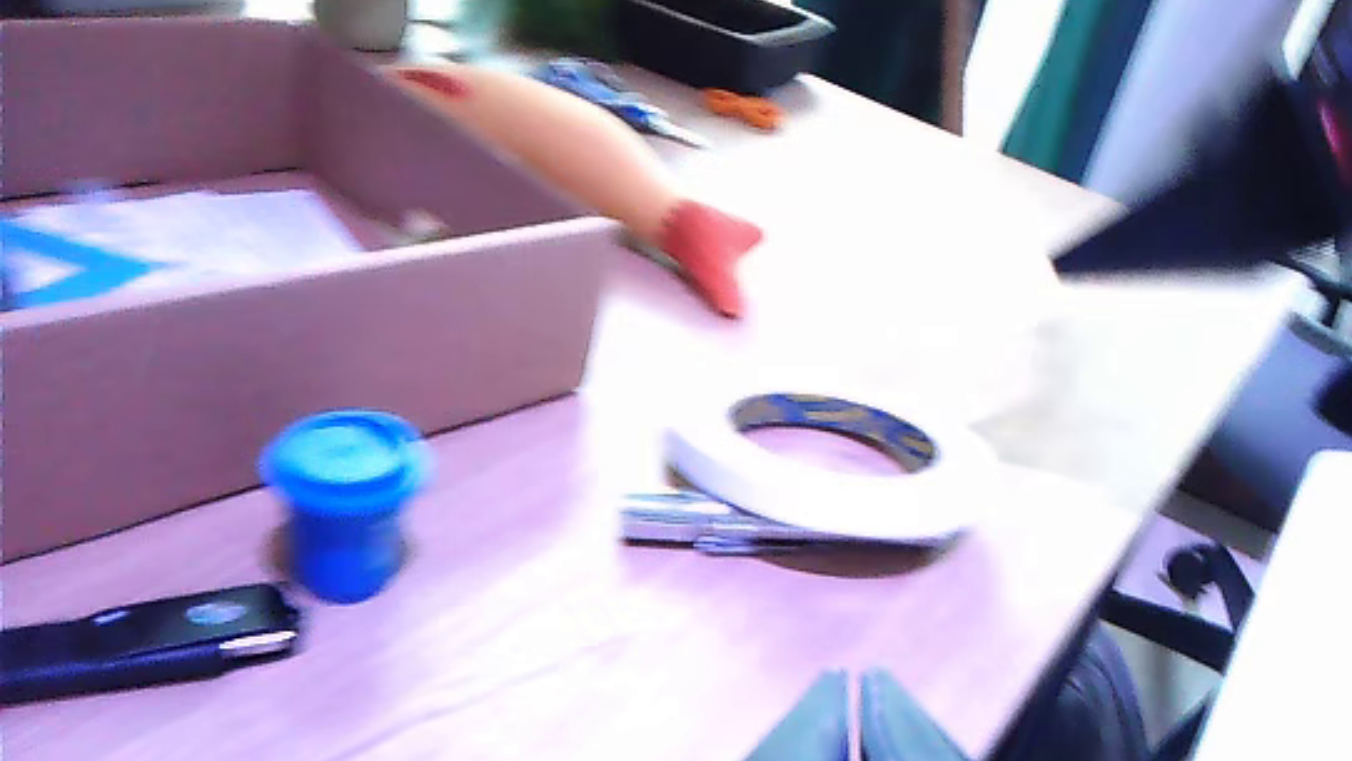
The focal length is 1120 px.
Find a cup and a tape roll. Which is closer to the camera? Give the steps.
Cup: pixel (345, 470), depth: about 28.3 cm
Tape roll: pixel (929, 502), depth: about 37.0 cm
Compare the depths: 28.3 < 37.0
Closer: cup
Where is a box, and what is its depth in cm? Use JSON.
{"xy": [140, 397], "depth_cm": 28.8}
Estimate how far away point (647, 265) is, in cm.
52.4
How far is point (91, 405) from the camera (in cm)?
28.0
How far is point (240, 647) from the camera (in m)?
0.27
